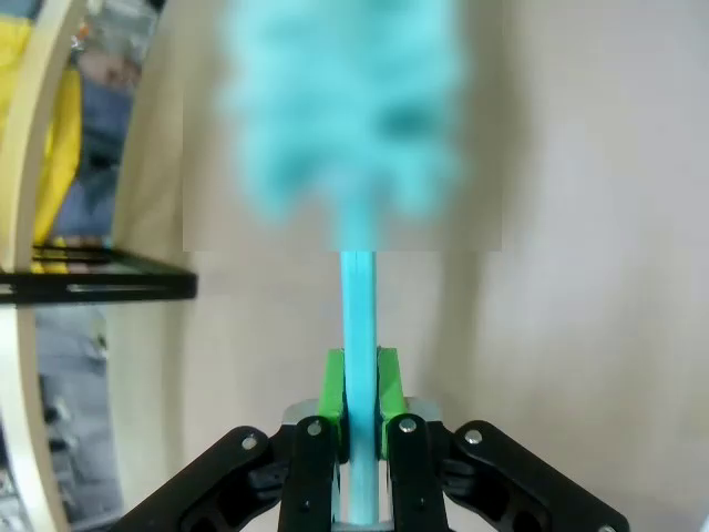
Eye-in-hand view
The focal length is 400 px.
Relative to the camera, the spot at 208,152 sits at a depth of 323 mm.
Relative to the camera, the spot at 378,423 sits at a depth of 122 mm.
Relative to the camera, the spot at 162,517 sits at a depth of 69 mm.
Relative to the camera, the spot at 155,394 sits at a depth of 381 mm.
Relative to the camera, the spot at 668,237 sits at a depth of 152 mm.
